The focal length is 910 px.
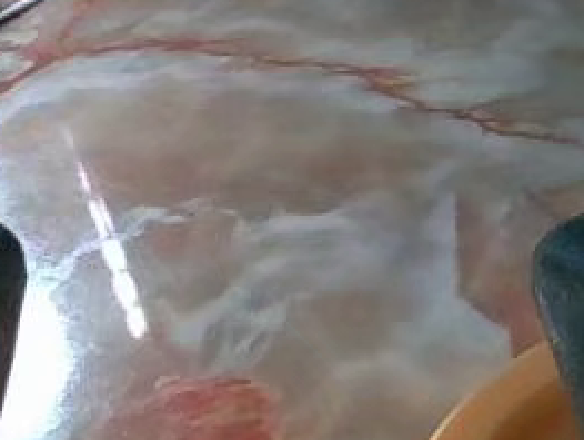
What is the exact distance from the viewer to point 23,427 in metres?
0.251

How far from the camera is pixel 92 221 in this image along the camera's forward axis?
334 millimetres

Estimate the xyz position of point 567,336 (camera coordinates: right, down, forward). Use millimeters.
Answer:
(29, 12, 97)

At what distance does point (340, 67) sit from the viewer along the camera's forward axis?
40.5 cm

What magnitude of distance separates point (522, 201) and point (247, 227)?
0.305ft

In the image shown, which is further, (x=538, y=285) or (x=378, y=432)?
(x=378, y=432)

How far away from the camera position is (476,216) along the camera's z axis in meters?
0.301

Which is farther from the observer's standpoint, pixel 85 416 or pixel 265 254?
pixel 265 254

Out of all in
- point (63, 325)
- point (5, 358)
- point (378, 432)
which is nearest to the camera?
point (5, 358)

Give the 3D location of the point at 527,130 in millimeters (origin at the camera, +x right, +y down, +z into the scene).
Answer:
(86, -33, 339)

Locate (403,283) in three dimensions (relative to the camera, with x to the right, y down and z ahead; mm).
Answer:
(33, 19, 279)

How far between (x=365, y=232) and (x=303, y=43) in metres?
0.159

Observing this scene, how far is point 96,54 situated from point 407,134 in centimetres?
19.5

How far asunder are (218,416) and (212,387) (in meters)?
0.011

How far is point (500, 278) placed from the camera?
27.4 centimetres

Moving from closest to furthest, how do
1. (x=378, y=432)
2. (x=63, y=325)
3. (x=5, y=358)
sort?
(x=5, y=358), (x=378, y=432), (x=63, y=325)

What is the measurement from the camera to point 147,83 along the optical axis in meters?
0.426

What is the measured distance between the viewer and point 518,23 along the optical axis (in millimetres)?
412

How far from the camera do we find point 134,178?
355 millimetres

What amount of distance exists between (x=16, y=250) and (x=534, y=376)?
0.333 feet

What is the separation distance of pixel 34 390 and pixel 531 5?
0.951 feet

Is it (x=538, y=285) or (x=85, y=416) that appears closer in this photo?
(x=538, y=285)

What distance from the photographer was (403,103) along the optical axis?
1.212ft
